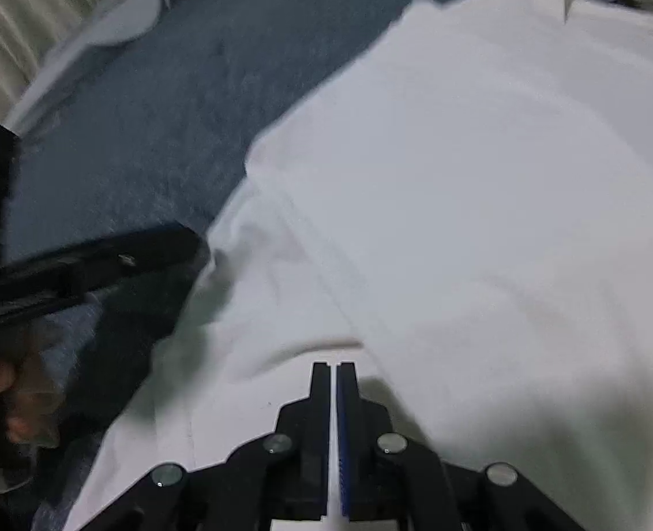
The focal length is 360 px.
Which has the larger distance to the camera, the spot at (90, 131) or the spot at (436, 373)? Format: JSON
=> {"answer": "spot at (90, 131)"}
Let me know whether the spot at (322, 497) is farther from the camera than 10 centimetres. Format: JSON
=> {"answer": false}
Camera distance of the spot at (501, 190), in centimetres? Format: JSON
=> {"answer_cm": 12.7}
Depth estimate for the spot at (256, 12), please. Give it in centimetres. Format: JSON
=> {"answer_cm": 38.7}
